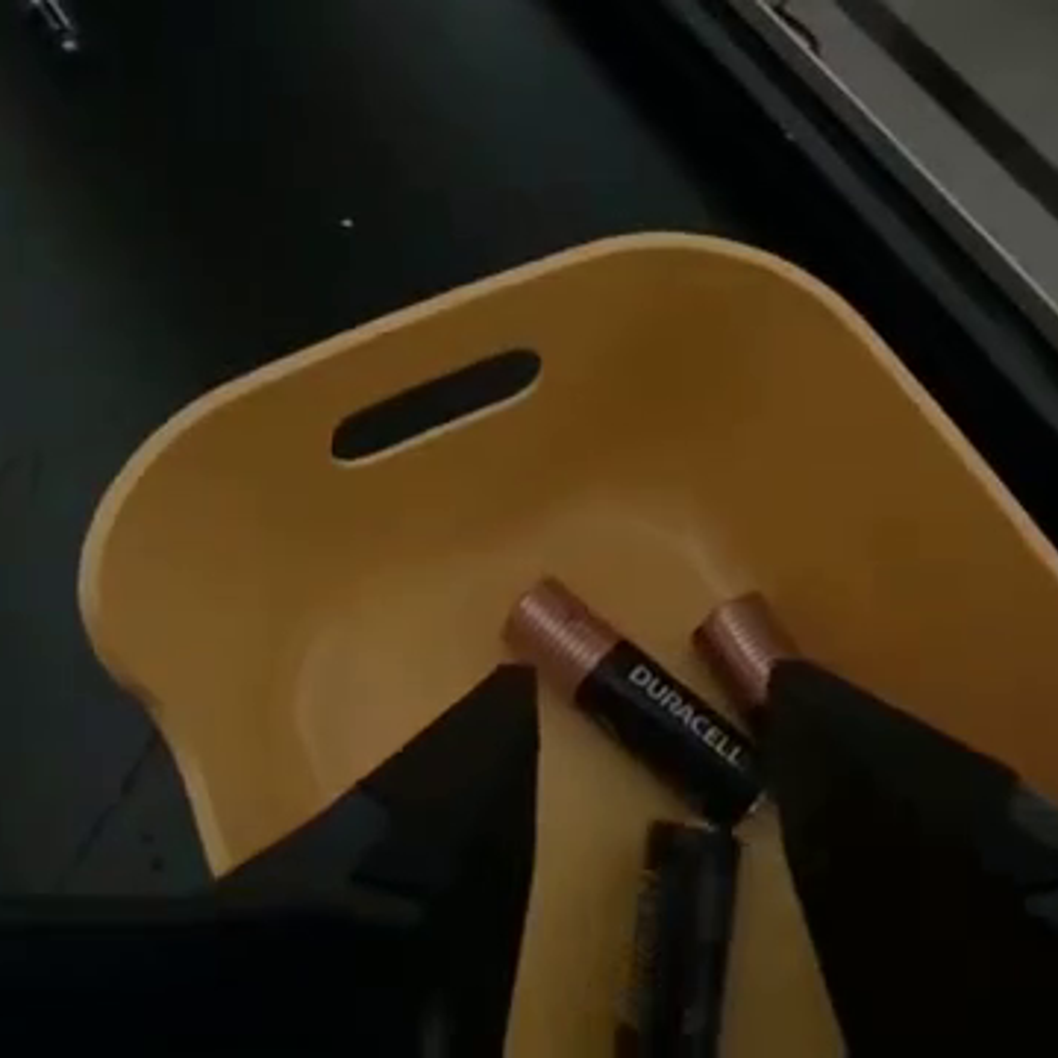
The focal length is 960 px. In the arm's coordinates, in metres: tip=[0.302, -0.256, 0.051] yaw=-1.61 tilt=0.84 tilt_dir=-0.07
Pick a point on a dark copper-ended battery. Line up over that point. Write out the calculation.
Dark copper-ended battery: pixel (659, 715)
Spot straight below the gripper: (606, 796)
Offset right in the image ≈ 0.009 m
Offset up in the image ≈ 0.010 m
Image right, in the arm's axes = (cos(yaw), sin(yaw)) = (cos(-1.61), sin(-1.61)) = (-0.039, -0.999)
Image up, in the arm's axes = (-sin(yaw), cos(yaw)) = (0.999, -0.039)
Move = offset right × image right + offset up × image up = 0.009 × (-0.039, -0.999) + 0.010 × (0.999, -0.039) = (0.010, -0.009) m
New position = tip + move = (0.302, -0.256) + (0.010, -0.009) = (0.312, -0.265) m
Distance to move = √(0.010² + (-0.009)²) = 0.013 m
Already lined up (within 0.02 m)? 0.013 < 0.02, so yes
